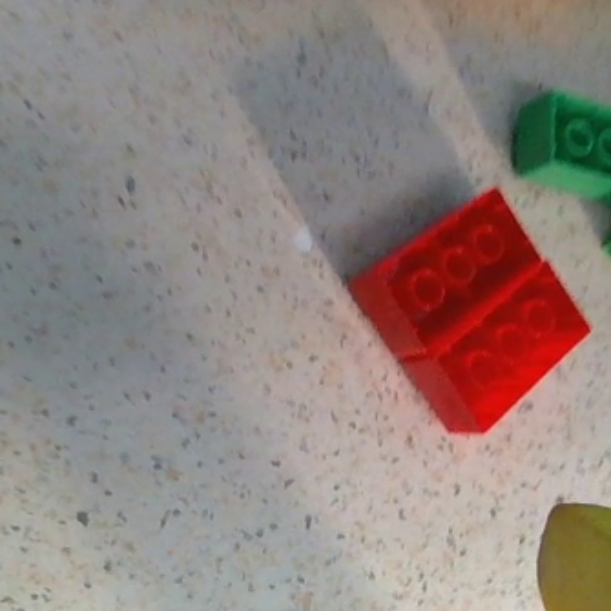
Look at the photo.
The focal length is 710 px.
In the photo, does the red lego near 475,316 lie right or left of the green brick near 577,144?
left

can you tell me if the red lego near 475,316 is down or up from the green brick near 577,144 in the picture?
down

